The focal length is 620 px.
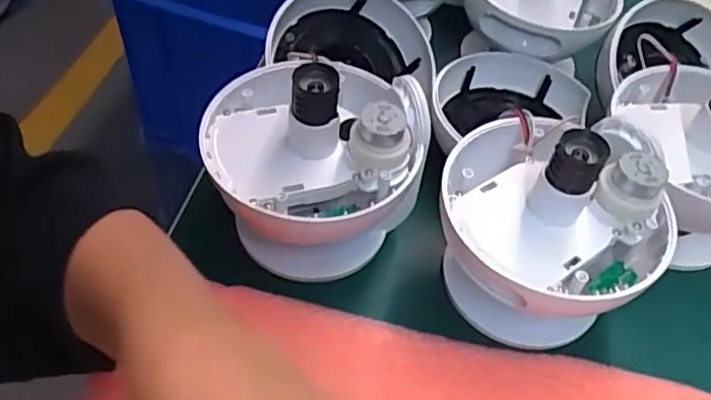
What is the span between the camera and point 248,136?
352 millimetres

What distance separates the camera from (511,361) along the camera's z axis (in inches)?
13.07

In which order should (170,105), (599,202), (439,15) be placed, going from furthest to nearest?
(170,105)
(439,15)
(599,202)

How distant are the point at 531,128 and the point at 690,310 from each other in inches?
7.20

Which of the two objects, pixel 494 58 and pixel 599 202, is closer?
pixel 599 202

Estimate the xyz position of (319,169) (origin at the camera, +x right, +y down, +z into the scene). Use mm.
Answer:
(-19, -17, 335)

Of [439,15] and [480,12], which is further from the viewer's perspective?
[439,15]

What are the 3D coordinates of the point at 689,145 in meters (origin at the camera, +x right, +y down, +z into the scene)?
(0.197, -0.032, 0.367)

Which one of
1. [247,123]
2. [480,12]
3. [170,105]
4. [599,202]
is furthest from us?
[170,105]

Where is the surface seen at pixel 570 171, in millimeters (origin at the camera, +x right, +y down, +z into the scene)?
(101, -14, 294)

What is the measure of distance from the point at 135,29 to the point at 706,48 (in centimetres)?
72.3

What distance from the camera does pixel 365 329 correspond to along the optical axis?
332mm

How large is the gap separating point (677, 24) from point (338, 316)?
344 millimetres

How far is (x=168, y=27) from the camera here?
860 millimetres

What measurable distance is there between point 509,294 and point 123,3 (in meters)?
0.734

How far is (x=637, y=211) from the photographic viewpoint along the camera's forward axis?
30.8 cm

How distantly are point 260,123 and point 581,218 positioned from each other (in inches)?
7.14

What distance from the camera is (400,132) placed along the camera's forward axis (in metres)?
0.313

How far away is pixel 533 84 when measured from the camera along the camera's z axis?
464mm

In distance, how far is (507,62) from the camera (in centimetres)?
45.3

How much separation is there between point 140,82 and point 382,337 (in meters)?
0.792

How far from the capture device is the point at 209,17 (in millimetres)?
812

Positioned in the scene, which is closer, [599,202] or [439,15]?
[599,202]
